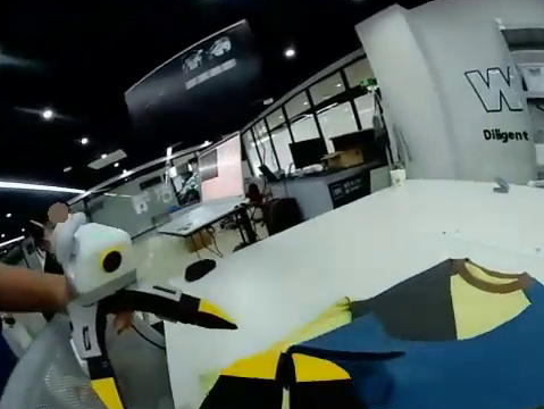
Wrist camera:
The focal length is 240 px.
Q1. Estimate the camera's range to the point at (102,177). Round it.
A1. 448 centimetres or so.

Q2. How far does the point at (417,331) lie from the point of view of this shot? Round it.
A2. Its depth is about 22 centimetres.

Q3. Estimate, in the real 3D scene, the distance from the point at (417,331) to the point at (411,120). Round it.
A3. Looks like 267 centimetres.

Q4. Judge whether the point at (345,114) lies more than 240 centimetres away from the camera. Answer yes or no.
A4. Yes.

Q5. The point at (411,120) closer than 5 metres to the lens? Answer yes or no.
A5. Yes.

